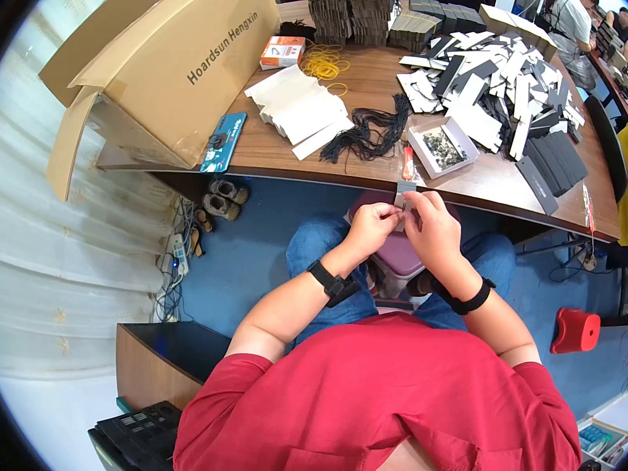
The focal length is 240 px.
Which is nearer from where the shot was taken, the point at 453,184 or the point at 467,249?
the point at 453,184

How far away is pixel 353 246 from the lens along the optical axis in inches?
14.78

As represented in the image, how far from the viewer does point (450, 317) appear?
458 mm

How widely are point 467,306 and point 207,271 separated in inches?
50.44

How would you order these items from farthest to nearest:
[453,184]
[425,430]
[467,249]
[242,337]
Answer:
[467,249]
[453,184]
[242,337]
[425,430]

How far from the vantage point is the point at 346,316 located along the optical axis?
496 mm

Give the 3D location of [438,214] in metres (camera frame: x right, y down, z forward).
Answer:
(0.173, -0.028, 0.304)

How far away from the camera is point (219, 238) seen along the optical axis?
1.311 metres

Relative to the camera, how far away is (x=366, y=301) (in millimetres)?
539

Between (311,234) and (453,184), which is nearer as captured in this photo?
(453,184)

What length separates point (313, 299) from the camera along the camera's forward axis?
1.232ft

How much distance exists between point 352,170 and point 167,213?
1.234 metres

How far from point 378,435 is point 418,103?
536 mm

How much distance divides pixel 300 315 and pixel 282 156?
0.288 metres

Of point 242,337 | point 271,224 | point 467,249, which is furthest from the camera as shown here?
point 271,224

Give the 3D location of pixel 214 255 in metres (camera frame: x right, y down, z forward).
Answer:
(-0.564, 0.118, 1.296)

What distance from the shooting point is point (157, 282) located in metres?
1.110

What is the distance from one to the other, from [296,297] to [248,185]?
104.1 cm

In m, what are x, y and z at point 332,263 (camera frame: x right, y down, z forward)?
(0.028, 0.044, 0.372)

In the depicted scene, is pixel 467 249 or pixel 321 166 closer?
pixel 321 166

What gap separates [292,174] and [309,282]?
200 mm

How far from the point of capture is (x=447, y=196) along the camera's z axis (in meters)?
0.366

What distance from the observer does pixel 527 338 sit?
0.820 feet
